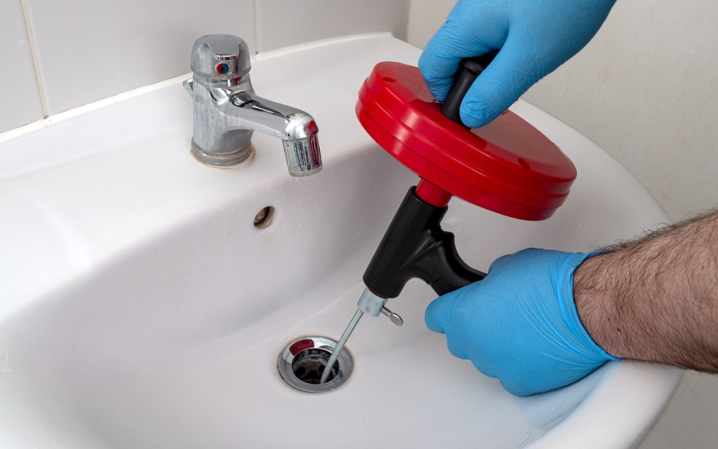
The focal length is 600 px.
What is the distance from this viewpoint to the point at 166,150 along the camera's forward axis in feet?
1.81

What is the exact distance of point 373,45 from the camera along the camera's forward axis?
0.78 metres

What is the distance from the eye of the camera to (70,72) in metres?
0.53

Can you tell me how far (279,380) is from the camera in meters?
0.56

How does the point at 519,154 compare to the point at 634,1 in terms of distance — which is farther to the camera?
the point at 634,1

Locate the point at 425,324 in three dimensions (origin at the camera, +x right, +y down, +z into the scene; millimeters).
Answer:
(67, 101, 613)

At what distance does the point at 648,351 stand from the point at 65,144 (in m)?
0.48

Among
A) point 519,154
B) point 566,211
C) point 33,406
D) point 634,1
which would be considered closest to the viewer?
point 33,406

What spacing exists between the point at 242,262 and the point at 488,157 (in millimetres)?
254

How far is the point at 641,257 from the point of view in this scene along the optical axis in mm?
406

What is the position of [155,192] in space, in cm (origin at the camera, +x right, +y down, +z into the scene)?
(-17, -3, 51)

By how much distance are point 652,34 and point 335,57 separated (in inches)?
15.0

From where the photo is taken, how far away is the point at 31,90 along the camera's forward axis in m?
0.51

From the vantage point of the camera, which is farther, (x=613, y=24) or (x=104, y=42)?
(x=613, y=24)

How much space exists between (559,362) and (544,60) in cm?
22

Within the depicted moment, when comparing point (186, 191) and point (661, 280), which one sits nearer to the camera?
point (661, 280)

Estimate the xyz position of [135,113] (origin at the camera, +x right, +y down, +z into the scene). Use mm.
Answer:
(-210, -105, 569)

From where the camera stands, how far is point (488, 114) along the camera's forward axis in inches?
17.2

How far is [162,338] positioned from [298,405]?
0.13 meters

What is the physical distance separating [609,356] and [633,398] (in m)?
0.03

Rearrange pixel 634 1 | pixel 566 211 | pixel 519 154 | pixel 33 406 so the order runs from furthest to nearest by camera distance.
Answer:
pixel 634 1, pixel 566 211, pixel 519 154, pixel 33 406

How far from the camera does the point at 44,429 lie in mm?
340

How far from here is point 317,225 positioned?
2.00 ft
